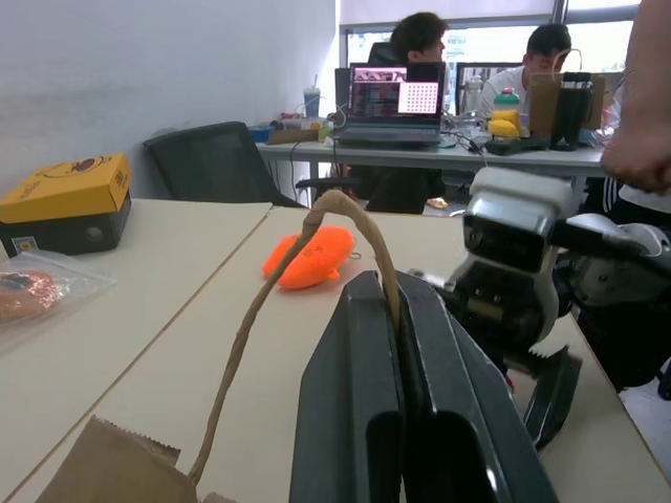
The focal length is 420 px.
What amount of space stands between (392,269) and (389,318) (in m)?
0.012

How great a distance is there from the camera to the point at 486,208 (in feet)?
0.716

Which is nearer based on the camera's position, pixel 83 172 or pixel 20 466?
pixel 20 466

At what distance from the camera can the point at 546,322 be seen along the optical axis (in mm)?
253

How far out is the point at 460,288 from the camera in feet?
0.846

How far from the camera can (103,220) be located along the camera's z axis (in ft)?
2.157

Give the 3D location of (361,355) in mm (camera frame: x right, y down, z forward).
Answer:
(3, 16, 63)

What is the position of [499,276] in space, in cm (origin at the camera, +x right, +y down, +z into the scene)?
(9.3, 1.4, 24.0)

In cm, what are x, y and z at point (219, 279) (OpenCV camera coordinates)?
(-15.7, 3.6, 54.1)

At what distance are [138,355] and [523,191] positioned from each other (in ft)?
1.239

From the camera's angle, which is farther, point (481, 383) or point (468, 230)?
point (468, 230)

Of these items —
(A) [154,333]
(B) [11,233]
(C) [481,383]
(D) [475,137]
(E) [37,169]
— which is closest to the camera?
(C) [481,383]

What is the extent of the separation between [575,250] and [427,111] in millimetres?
1029

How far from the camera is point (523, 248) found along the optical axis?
8.45 inches

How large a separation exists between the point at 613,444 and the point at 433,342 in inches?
12.47

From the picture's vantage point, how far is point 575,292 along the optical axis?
28.0cm

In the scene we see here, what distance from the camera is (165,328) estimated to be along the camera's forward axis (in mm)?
445

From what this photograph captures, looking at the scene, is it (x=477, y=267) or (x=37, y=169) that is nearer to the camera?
(x=477, y=267)

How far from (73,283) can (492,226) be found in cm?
52.9

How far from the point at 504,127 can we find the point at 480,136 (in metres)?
0.077

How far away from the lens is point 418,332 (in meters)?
0.068

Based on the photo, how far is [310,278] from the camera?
0.487 metres

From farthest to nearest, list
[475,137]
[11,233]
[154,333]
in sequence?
[475,137] > [11,233] > [154,333]
